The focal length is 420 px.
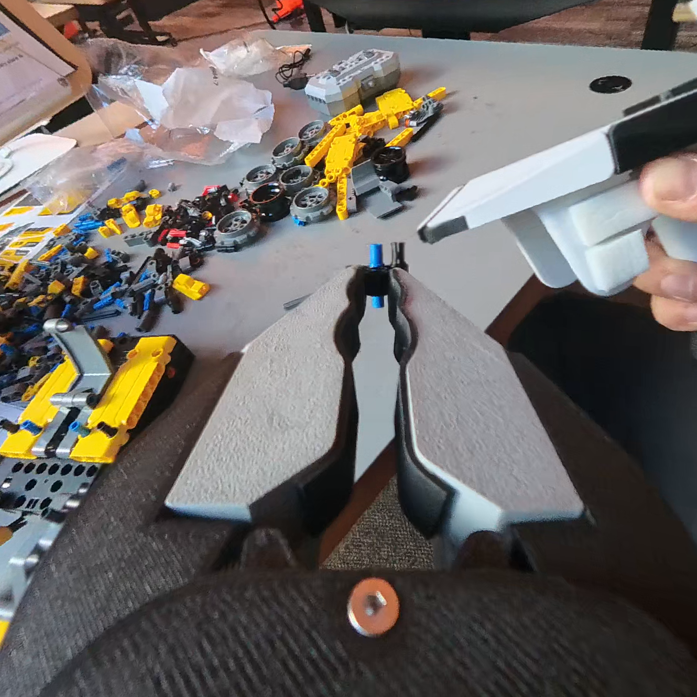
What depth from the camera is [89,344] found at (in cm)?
23.8

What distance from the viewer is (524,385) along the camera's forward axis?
0.085 metres

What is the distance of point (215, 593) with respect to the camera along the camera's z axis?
0.055m

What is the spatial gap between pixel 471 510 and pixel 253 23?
14.074 ft

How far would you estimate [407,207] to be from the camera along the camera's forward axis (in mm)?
322

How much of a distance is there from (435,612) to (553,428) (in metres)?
0.040

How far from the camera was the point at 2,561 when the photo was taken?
0.785 ft

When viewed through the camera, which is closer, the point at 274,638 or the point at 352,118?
the point at 274,638

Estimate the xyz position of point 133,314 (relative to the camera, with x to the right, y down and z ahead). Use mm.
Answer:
(-160, -29, 330)

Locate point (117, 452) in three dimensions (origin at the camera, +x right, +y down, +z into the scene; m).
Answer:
(-0.112, 0.048, 0.223)

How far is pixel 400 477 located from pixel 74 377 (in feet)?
0.799

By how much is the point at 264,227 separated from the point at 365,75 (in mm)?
220

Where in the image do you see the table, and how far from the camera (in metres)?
(501, 115), 0.367 metres

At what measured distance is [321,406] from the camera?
83mm

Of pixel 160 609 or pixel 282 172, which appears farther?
pixel 282 172

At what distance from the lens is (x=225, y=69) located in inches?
22.94

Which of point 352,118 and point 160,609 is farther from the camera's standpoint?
point 352,118

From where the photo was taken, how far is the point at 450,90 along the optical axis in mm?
419
